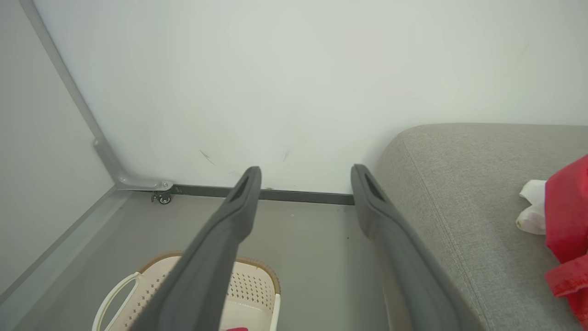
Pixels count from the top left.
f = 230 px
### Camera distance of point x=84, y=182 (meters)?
0.659 m

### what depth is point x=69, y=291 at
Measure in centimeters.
55.1 cm

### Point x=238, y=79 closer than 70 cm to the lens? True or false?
true

